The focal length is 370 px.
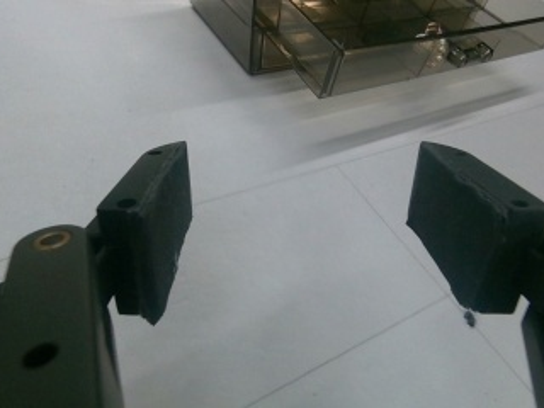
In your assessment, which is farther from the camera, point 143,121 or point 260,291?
point 143,121

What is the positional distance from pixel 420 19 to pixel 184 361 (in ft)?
1.054

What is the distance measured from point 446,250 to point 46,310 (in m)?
0.089

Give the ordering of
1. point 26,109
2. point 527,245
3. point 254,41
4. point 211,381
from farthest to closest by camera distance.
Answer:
point 254,41 → point 26,109 → point 211,381 → point 527,245

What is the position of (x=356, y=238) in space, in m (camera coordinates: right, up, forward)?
(0.042, -0.017, 0.182)

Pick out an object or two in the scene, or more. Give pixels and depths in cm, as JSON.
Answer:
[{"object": "drawer box", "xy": [361, 34], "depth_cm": 29.3}]

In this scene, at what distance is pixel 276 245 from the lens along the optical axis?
0.568 feet

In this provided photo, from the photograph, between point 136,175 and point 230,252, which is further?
point 230,252

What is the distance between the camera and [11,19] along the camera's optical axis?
285 millimetres

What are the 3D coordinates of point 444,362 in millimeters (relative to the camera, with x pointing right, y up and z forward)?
(69, -63, 145)

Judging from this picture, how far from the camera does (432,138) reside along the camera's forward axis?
246 mm

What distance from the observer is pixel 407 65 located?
0.734ft

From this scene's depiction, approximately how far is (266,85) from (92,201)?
0.147 metres

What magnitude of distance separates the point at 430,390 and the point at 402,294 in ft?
0.130

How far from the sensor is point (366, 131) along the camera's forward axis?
243mm

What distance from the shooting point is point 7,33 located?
0.271m

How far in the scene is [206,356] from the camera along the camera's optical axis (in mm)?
136

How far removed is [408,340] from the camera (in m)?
0.149
